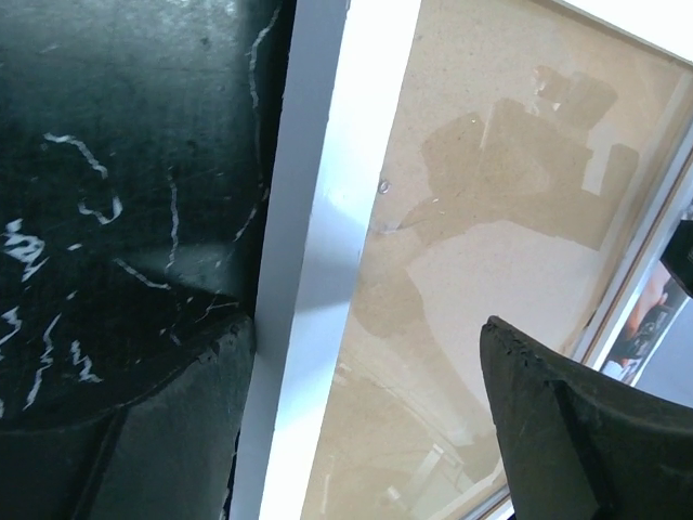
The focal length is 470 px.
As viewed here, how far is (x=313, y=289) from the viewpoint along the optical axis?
132 millimetres

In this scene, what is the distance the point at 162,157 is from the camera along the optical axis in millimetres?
111

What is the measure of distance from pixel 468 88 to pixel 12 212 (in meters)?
0.135

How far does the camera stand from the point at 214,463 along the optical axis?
0.371 feet

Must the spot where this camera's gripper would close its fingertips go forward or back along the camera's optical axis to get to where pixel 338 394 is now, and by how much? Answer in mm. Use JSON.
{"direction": "forward", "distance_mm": 48}

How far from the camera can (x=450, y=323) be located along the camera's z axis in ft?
0.760

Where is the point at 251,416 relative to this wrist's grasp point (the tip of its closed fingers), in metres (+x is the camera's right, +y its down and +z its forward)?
(-0.038, 0.033, 0.007)

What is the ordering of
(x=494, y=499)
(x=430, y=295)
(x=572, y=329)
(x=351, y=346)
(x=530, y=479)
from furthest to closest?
(x=494, y=499), (x=572, y=329), (x=430, y=295), (x=351, y=346), (x=530, y=479)

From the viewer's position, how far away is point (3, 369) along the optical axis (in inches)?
4.44

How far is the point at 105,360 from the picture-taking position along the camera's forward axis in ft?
0.417

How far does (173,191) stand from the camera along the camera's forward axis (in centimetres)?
11.7

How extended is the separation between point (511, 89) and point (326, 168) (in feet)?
0.325

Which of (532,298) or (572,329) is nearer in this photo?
(532,298)

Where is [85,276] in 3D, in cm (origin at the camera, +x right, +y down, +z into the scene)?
(-6.2, 0.4, 11.4)

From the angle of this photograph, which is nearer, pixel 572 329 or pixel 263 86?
pixel 263 86

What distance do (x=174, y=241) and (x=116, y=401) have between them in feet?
0.170

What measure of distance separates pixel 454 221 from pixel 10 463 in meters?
0.167

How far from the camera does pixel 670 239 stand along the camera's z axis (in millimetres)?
350

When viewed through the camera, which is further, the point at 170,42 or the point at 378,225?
the point at 378,225

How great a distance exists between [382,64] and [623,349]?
0.505m

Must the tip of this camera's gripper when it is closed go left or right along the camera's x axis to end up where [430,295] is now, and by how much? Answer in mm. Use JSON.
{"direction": "right", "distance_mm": 31}

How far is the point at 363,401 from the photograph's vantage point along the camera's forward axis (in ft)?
0.696

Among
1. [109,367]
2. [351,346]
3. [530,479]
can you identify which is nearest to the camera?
[530,479]

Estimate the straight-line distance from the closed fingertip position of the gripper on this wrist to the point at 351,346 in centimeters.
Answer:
4.0

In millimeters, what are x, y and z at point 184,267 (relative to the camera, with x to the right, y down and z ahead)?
(-43, 2, 129)

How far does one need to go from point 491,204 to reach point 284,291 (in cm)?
11.4

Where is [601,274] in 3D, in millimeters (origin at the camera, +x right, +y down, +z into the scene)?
(197, 11, 349)
